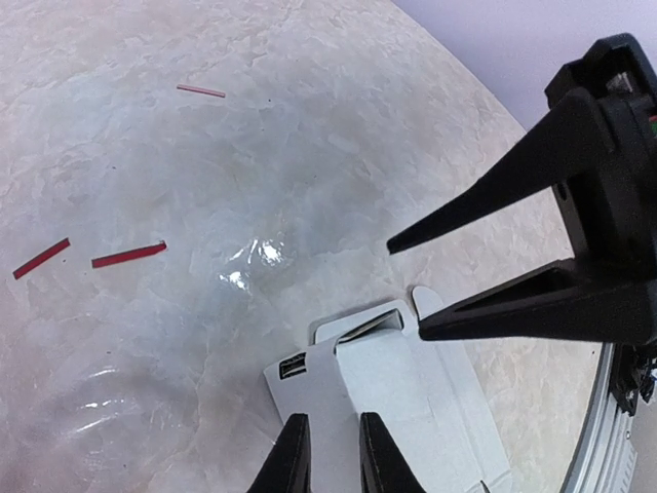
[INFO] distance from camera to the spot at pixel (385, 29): 0.390 m.
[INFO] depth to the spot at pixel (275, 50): 0.280 m.
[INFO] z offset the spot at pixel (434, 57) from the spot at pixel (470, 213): 0.313 m.
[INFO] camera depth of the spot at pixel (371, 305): 0.213 m.
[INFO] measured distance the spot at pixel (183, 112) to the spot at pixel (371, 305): 0.172 m.
